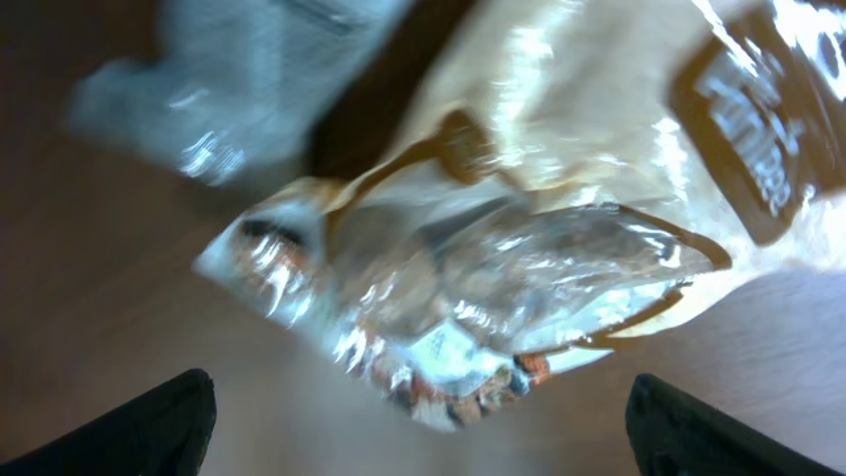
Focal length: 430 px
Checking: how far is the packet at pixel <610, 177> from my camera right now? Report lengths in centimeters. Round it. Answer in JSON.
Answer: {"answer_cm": 16}
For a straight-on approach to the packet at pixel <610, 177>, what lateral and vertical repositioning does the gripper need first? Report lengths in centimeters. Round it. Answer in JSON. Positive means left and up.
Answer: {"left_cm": -7, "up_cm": 3}
